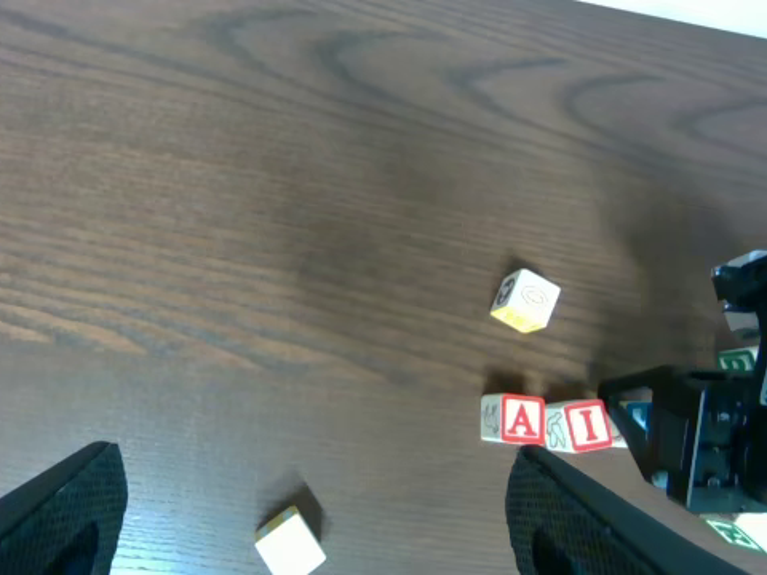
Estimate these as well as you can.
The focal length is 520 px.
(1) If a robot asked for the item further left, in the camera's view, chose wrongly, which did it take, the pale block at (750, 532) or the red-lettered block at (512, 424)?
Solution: the pale block
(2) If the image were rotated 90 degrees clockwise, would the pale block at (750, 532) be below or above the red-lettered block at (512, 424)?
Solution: below
